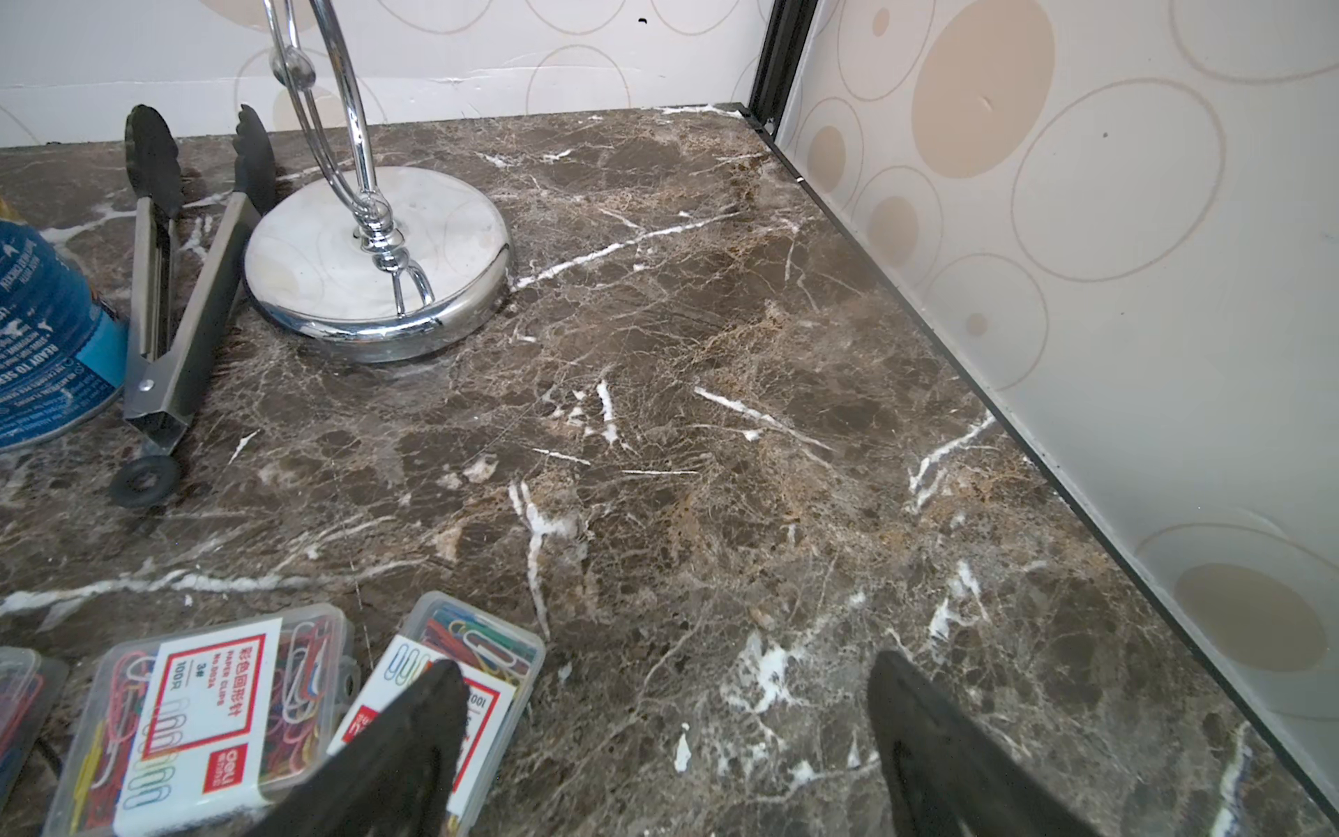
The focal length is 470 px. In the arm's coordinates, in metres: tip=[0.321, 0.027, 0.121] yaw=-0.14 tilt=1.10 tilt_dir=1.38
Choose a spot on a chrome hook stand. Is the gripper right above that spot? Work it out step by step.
Chrome hook stand: at (314, 277)
Where the gripper would land: (639, 731)
Offset right in the image ≈ -0.187 m
Offset up in the image ≈ 0.190 m
Image right, in the arm's axes = (cos(yaw), sin(yaw)) = (cos(-0.14), sin(-0.14)) = (0.990, -0.140)
Image up, in the arm's axes = (-sin(yaw), cos(yaw)) = (0.140, 0.990)
Move = offset right × image right + offset up × image up = -0.187 × (0.990, -0.140) + 0.190 × (0.140, 0.990) = (-0.159, 0.214) m
Goal = tip + move = (0.321, 0.027) + (-0.159, 0.214) = (0.162, 0.241) m
Distance to move = √((-0.159)² + 0.214²) = 0.267 m
Lined up (within 0.02 m)? 0.267 ≥ 0.02, so no
